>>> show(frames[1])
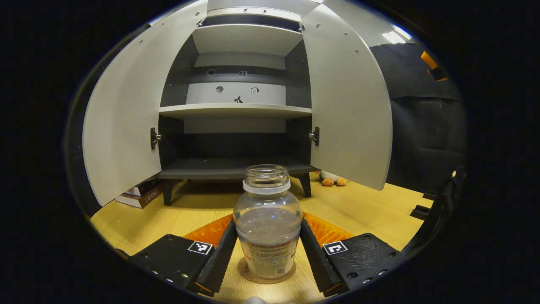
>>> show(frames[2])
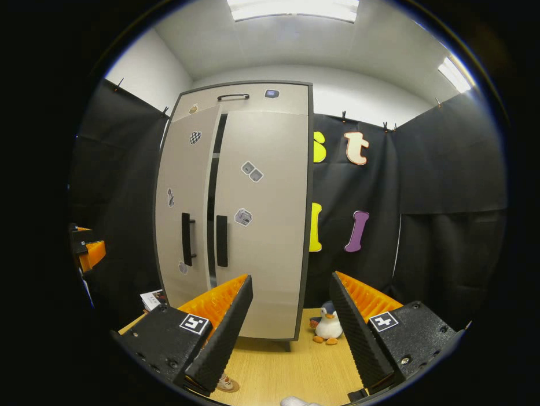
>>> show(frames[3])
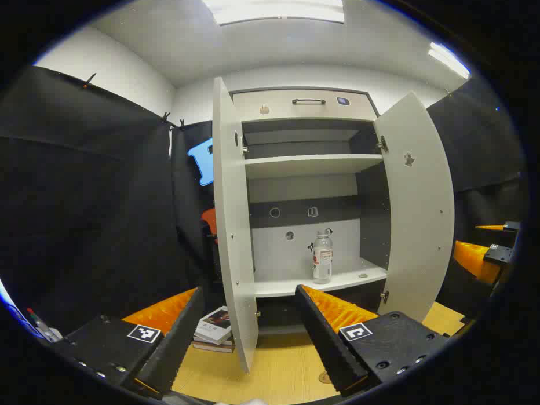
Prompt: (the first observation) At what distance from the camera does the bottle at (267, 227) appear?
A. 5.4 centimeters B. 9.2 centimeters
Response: B

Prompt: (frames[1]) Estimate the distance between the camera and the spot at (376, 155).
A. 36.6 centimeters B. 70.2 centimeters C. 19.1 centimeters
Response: C

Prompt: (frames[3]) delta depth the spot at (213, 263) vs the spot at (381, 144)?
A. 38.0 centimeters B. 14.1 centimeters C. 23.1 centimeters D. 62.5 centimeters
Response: D

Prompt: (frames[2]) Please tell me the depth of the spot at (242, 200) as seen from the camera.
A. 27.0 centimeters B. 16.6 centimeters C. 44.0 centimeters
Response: C

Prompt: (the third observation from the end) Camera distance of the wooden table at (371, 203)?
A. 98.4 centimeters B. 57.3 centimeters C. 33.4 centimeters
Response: C

